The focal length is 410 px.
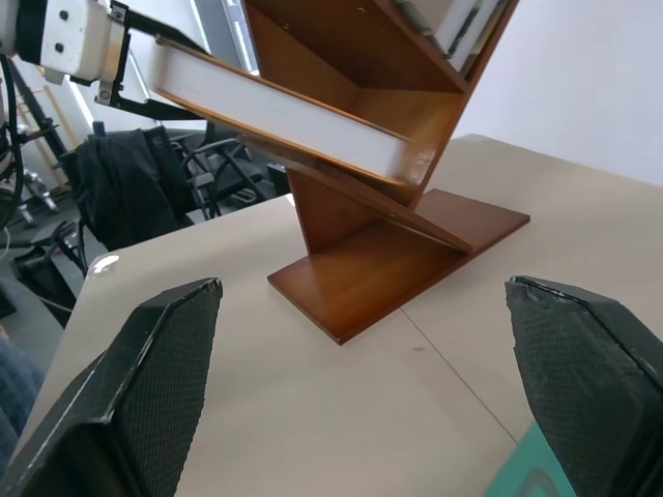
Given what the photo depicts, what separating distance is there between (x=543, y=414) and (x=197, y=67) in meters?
0.27

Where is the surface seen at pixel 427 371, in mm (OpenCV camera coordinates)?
(86, 104, 344)

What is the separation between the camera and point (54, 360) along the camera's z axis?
0.49m

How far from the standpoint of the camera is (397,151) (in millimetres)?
337

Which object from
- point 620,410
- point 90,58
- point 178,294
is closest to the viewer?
point 620,410

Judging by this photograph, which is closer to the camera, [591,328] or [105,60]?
[591,328]

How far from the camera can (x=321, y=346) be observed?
0.40 metres

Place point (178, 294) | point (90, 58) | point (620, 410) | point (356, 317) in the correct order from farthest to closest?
point (356, 317) → point (90, 58) → point (178, 294) → point (620, 410)

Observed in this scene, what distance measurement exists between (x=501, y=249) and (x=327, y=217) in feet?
0.70

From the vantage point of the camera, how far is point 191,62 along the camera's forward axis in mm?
263

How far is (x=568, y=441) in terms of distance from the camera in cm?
7.4

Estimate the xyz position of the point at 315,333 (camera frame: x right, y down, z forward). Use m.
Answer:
(-0.010, 0.088, 0.416)

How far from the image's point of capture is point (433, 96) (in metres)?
0.41

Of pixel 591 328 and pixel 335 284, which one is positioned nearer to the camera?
pixel 591 328

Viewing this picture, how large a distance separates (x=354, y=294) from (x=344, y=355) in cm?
8.0

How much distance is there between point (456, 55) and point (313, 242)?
27.4cm

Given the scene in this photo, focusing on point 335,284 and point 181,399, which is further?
point 335,284

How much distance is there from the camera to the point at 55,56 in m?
0.28

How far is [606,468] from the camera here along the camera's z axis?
2.52 inches

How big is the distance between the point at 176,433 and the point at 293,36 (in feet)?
1.47

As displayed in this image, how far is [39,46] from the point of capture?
0.921ft

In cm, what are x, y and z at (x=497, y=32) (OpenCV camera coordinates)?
(15.8, -19.7, 36.9)

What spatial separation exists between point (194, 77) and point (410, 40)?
179 mm
